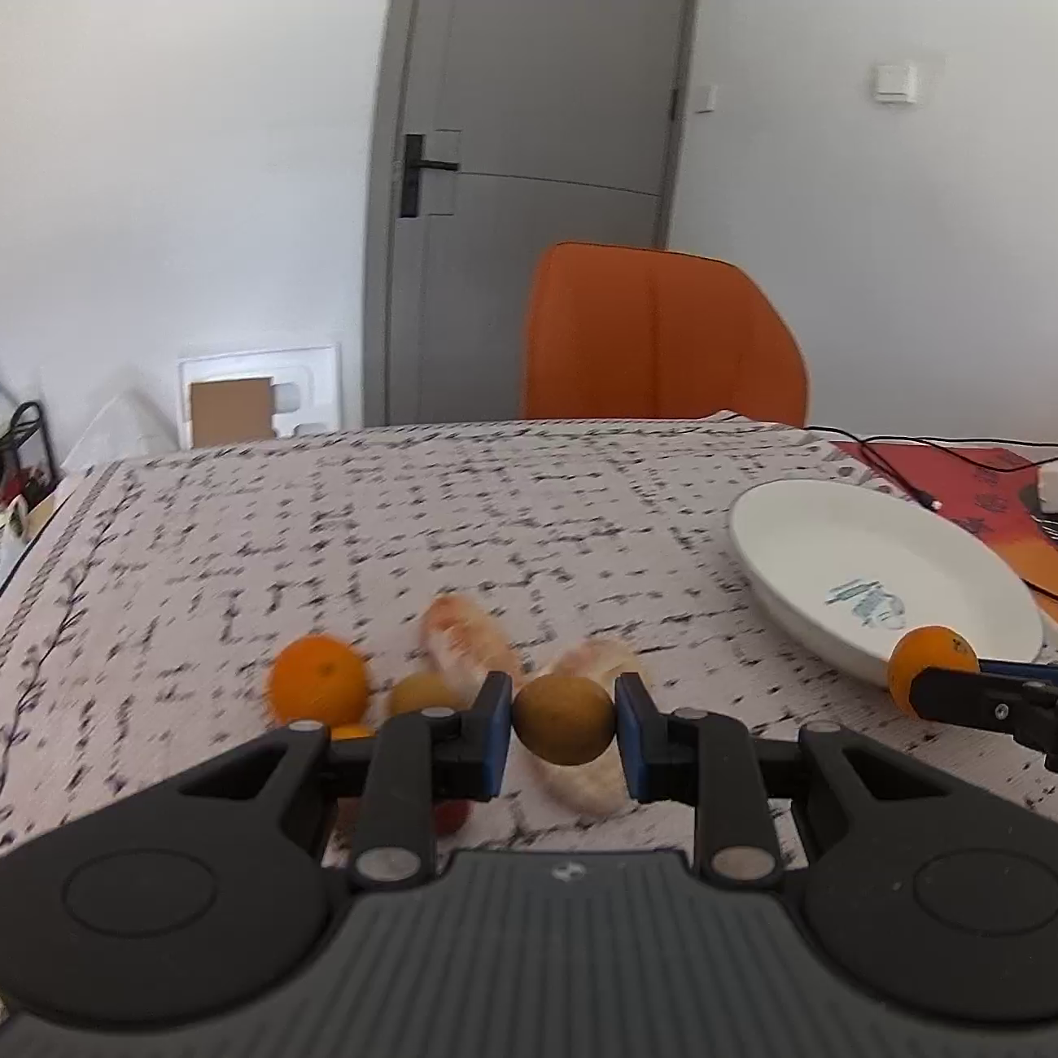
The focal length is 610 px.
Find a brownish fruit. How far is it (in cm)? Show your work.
Location: (561, 714)
Edges: (560, 765), (566, 676)
Apparent size = √((566 − 560)² + (765 − 676)²) = 89 px
True size ≈ 2.0 cm
Depth = focal length × true size ÷ apparent size = 610 × 2.0 ÷ 89 = 13.7 cm
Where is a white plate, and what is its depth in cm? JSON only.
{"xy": [850, 567], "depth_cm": 36.4}
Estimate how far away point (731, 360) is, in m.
0.88
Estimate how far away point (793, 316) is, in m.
1.25
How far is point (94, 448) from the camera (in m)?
1.20
